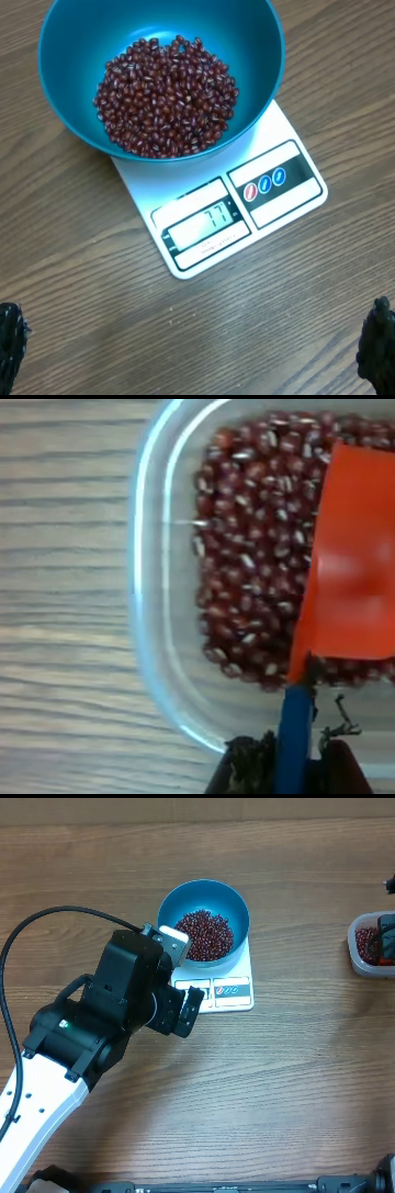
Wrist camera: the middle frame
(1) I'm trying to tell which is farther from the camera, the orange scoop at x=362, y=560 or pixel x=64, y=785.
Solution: Pixel x=64, y=785.
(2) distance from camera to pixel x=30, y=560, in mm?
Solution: 230 millimeters.
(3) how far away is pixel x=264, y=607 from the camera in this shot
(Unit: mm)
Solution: 176 millimeters.
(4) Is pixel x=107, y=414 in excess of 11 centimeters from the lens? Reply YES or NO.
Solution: YES.
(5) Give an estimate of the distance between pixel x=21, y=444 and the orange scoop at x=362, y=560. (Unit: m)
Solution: 0.151 meters.
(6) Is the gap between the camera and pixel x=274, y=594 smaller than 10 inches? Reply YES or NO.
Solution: YES.
